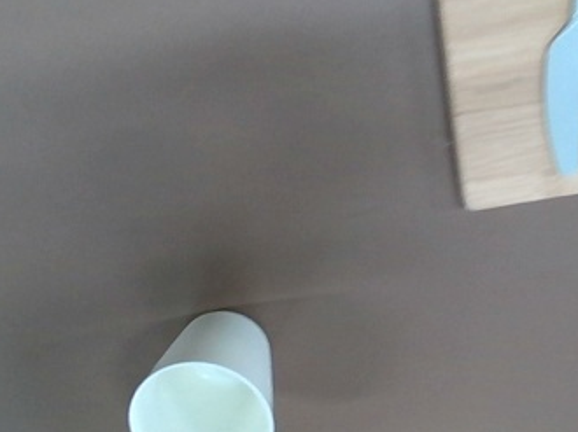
Operator: How far is the surface at column 272, row 361 from where the picture was taken?
a: 648 millimeters
b: 426 millimeters
Robot: b: 426 millimeters
Operator: What's the z-distance of the surface at column 128, row 331 from the camera?
a: 427 millimeters
b: 632 millimeters
Robot: a: 427 millimeters
Operator: Please estimate how far the surface at column 564, row 259 lies from the surface at column 414, row 70.
a: 143 millimeters
b: 88 millimeters
Robot: a: 143 millimeters
Operator: How far from the camera would you say the surface at column 247, row 114 is?
a: 378 millimeters
b: 712 millimeters
Robot: a: 378 millimeters
Operator: What distance is the surface at column 564, row 259 from the camera at?
a: 228 millimeters
b: 390 millimeters
c: 134 millimeters
Robot: b: 390 millimeters
